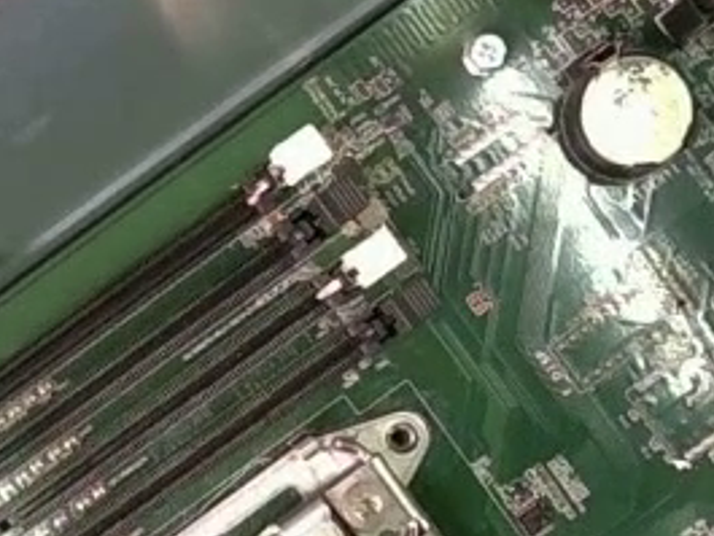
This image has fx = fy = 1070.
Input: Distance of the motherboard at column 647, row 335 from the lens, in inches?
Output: Roughly 8in.
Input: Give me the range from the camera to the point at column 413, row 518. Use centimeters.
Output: Roughly 19cm.
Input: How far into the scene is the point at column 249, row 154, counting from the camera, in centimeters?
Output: Roughly 19cm.
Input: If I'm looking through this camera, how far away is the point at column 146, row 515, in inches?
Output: Roughly 7in.
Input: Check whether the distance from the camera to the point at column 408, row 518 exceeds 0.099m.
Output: Yep.
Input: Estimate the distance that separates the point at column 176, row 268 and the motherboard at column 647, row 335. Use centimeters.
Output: Roughly 9cm.
